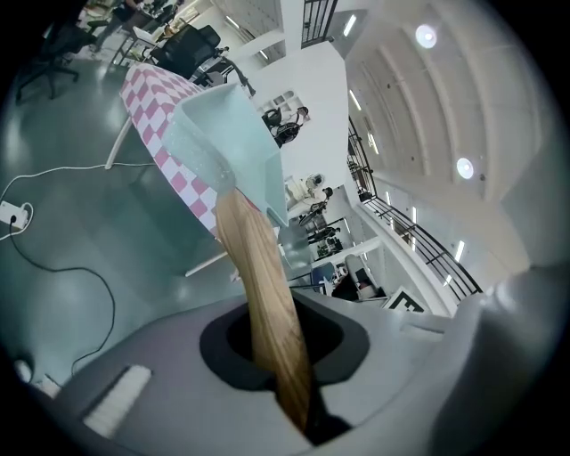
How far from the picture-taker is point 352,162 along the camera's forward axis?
17.198 ft

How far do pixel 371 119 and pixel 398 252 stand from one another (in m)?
7.61

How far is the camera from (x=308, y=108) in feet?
9.37

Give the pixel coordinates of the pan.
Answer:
[226, 143]

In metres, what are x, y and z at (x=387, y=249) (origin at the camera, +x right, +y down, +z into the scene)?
(3.301, 0.731, 3.493)

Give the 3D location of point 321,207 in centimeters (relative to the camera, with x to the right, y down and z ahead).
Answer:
(91.0, -41.7, 297.3)

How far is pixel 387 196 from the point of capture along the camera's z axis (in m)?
7.46

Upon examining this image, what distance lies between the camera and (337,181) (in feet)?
12.83

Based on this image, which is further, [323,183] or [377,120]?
[377,120]

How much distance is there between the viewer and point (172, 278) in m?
0.79

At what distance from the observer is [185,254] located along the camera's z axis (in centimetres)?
96.7

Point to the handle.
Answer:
(263, 293)

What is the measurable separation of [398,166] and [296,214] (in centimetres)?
744.0

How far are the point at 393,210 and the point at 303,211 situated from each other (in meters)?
4.60

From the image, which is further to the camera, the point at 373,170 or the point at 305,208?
the point at 373,170

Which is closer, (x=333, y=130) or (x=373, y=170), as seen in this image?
(x=333, y=130)

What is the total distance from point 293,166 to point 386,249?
12.785ft

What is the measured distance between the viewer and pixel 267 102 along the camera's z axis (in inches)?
108.97

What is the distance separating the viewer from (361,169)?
16.990 feet
